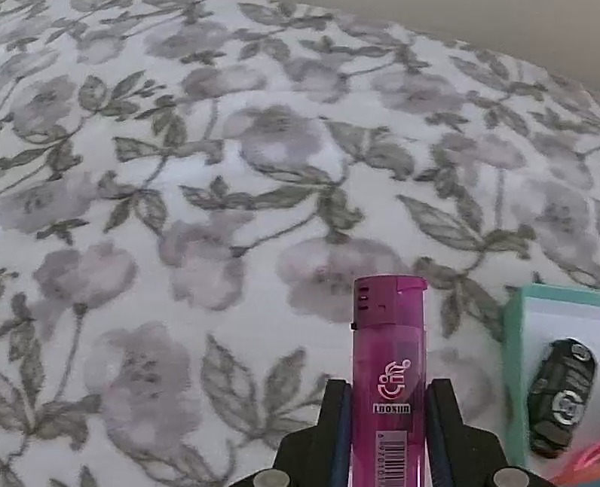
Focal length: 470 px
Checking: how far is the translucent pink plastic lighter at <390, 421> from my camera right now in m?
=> 0.109 m
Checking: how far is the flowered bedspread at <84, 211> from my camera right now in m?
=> 0.281 m
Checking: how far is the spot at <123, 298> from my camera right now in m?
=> 0.253 m
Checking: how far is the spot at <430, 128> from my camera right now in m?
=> 0.336 m
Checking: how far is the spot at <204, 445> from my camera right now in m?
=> 0.213 m
